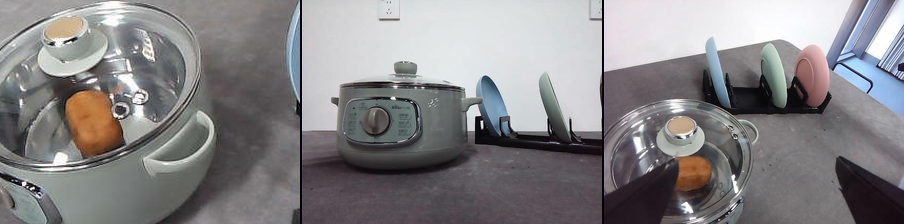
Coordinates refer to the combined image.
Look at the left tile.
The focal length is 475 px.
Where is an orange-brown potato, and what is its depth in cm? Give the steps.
Location: (94, 123)
Opposite edges: (70, 131), (112, 114)
Apparent span = √((112 - 70)² + (131 - 114)²) = 45 px
True span ≈ 4.8 cm
Distance from the camera = focal length · true span / apparent span = 475 · 4.8 / 45 = 50.7 cm
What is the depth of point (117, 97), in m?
0.580
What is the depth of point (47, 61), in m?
0.454
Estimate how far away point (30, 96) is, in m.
0.552
